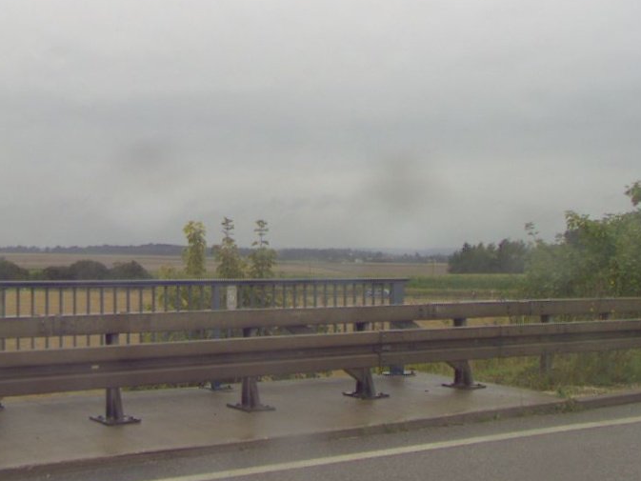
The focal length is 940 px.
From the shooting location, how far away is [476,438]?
24.9 feet

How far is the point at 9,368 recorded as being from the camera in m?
6.36

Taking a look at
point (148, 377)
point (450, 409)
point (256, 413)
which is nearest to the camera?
point (148, 377)

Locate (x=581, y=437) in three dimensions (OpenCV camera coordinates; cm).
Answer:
(195, 147, 786)

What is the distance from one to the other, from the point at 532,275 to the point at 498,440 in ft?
42.1

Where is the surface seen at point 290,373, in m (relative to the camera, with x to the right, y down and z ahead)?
(-0.34, 1.31, 9.79)

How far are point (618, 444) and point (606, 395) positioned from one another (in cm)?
209

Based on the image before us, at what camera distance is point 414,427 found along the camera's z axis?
7.91 metres

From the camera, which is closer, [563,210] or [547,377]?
[547,377]

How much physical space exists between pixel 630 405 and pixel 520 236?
11.5 meters

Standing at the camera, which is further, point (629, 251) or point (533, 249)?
point (533, 249)

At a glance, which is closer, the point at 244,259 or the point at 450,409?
the point at 450,409

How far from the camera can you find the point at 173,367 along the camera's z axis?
7195mm

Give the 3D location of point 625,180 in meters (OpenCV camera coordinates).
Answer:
(6.00, -1.16, 20.87)

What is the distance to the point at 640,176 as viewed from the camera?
20.6m

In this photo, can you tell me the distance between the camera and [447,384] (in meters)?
9.52

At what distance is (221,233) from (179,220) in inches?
26.8

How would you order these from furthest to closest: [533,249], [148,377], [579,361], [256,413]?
[533,249] > [579,361] > [256,413] > [148,377]

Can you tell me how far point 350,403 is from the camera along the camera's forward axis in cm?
827

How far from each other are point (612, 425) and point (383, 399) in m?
1.86

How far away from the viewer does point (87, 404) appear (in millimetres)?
7222

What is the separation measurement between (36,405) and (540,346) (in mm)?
5461

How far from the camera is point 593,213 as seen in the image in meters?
19.9
